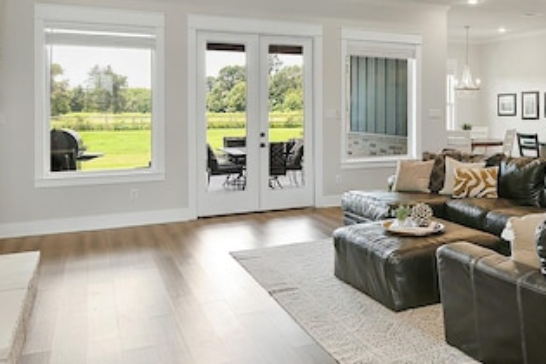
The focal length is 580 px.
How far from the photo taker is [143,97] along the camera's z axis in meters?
7.21

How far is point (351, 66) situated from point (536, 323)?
6006 mm

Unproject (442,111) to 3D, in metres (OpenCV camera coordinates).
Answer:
(2.58, -1.07, 8.55)

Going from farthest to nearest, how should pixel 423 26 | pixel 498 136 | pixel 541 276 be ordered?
1. pixel 498 136
2. pixel 423 26
3. pixel 541 276

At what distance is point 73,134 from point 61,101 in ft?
1.25

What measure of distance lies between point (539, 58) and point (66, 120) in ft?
27.7

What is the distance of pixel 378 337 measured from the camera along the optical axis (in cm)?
341

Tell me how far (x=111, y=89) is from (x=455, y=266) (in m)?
5.15

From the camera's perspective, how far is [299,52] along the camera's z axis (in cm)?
781

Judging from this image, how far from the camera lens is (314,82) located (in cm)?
782

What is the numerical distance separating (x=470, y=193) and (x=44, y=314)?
3700 millimetres

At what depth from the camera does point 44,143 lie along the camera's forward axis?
6.82 metres

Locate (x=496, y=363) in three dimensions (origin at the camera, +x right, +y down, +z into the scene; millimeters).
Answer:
(1112, 904, 2795)

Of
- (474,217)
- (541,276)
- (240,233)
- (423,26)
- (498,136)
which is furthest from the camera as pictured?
(498,136)

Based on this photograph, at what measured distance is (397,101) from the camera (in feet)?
27.6

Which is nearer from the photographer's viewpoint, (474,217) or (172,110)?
(474,217)

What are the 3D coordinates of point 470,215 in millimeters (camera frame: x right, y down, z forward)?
(1757, 303, 4994)

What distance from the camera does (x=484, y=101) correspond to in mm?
12330

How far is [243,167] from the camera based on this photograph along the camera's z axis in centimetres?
775

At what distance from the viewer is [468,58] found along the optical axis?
12.1 meters

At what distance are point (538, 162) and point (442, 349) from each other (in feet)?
9.34

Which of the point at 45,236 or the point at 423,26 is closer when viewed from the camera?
the point at 45,236

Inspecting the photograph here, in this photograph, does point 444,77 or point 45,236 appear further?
point 444,77
